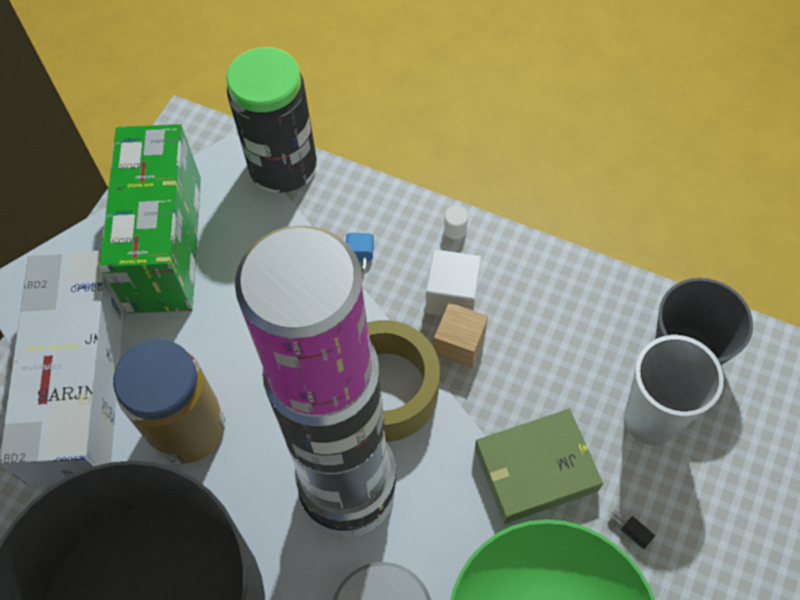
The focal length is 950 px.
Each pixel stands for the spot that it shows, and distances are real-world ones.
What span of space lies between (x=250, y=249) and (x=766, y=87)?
169.3 centimetres

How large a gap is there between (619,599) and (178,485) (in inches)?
14.98

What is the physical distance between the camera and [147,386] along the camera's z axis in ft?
2.522

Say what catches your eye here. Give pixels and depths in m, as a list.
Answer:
- cup (706, 316): 0.897 m

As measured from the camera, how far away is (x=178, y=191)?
0.903m

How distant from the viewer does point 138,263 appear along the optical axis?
0.858 m

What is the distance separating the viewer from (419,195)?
99.9 centimetres

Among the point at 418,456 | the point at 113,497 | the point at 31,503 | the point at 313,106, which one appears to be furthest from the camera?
the point at 313,106

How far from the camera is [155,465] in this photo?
2.469 ft

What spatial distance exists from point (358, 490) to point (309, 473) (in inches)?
2.18

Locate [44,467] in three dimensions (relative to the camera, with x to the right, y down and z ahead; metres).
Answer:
(-0.306, 0.144, 0.817)

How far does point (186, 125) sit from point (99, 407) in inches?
13.86

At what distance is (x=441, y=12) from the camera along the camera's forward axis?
203.1 cm

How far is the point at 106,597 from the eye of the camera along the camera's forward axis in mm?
815

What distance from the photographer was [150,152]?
91.3 centimetres

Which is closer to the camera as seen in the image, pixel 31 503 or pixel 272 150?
pixel 31 503

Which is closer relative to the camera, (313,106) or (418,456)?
(418,456)

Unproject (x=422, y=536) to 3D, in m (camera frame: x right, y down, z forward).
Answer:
(0.020, 0.209, 0.837)
